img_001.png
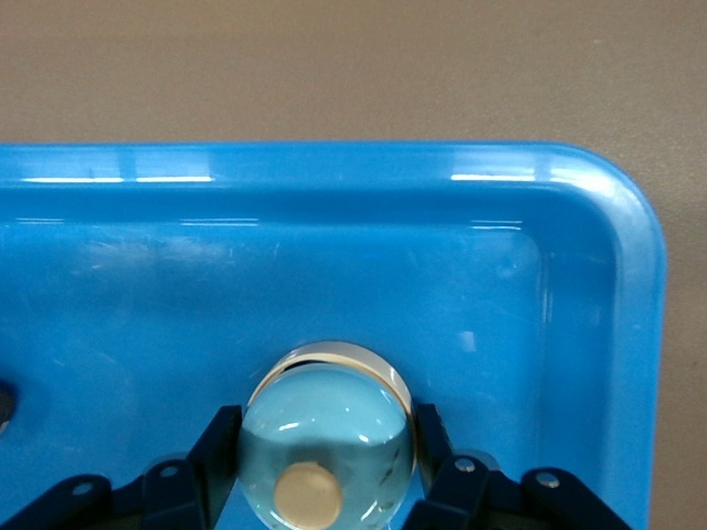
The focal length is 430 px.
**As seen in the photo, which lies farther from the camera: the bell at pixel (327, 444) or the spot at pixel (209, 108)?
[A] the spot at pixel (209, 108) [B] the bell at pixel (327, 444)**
[A]

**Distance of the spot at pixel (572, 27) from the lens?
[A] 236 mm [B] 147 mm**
[B]

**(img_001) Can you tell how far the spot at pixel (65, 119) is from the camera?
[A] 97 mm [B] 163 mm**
[B]

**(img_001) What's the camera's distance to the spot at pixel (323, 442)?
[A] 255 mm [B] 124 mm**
[B]

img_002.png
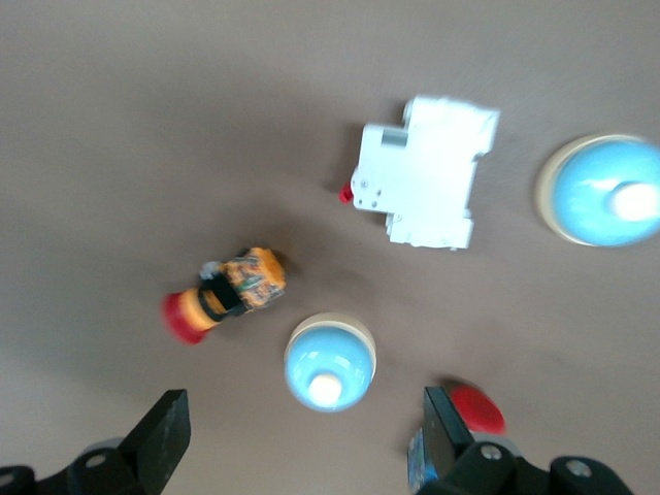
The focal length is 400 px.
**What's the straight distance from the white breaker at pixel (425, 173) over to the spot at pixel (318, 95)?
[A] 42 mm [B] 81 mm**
[B]

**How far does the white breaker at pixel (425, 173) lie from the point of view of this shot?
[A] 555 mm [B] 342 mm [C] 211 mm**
[C]

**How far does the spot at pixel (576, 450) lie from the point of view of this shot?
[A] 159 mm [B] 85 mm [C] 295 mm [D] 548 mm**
[C]

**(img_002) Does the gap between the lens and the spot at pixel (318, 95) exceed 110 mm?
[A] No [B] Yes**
[B]

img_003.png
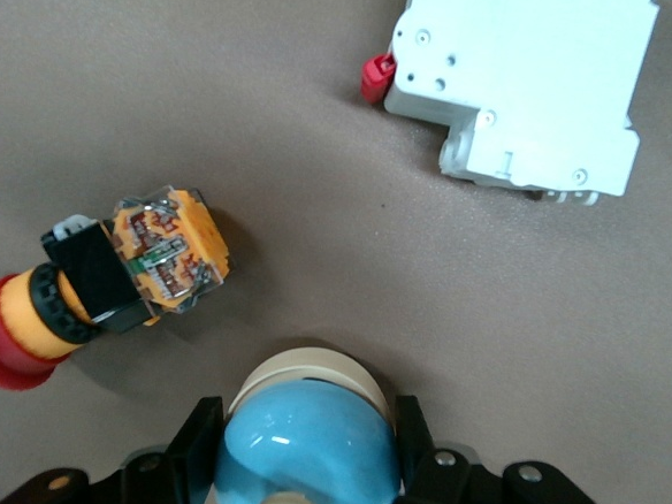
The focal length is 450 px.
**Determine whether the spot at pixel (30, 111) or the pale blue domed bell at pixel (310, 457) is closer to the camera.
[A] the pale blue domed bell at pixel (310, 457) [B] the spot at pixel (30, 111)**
[A]

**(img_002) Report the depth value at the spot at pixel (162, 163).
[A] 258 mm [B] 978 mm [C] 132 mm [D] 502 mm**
[A]

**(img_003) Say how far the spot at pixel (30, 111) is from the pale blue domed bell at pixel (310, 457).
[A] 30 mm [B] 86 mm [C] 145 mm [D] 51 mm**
[C]

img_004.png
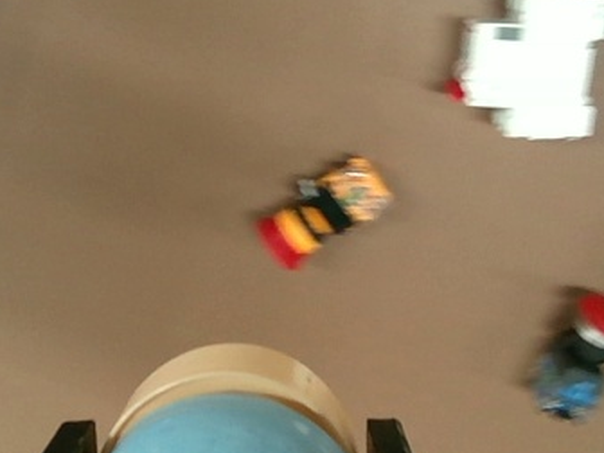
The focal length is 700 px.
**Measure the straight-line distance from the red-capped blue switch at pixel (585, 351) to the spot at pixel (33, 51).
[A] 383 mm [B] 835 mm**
[A]

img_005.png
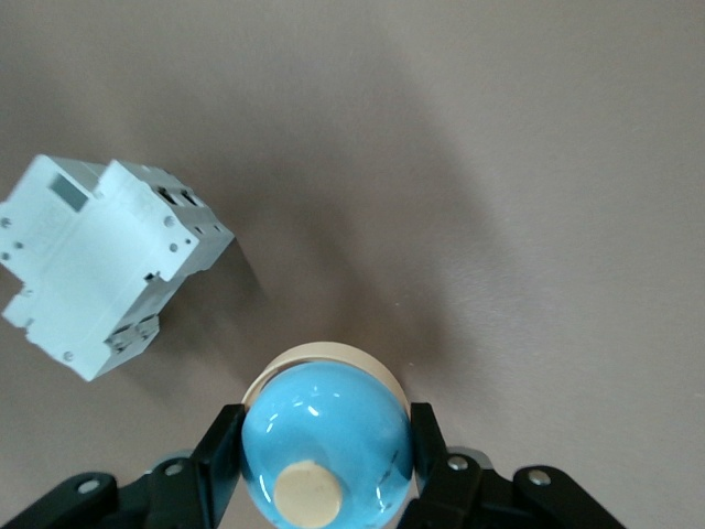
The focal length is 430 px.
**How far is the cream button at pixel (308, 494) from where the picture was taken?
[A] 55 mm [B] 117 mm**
[B]

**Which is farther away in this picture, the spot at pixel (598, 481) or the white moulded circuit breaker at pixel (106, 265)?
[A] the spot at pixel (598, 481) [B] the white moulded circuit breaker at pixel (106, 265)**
[A]

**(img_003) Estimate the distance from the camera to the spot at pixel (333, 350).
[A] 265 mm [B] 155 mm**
[B]

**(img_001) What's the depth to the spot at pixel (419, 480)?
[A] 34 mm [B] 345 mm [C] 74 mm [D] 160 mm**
[D]

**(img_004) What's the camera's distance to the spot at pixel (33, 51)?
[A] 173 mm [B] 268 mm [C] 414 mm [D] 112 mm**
[C]

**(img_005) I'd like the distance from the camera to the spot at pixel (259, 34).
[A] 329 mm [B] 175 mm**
[B]

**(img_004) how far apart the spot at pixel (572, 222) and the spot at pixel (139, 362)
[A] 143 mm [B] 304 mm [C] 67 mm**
[B]

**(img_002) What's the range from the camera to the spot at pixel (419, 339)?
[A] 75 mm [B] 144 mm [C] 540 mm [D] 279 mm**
[D]

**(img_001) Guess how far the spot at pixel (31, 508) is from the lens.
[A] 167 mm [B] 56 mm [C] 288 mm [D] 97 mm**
[D]

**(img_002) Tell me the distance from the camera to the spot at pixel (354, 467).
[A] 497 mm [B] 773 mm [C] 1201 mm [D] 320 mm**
[D]

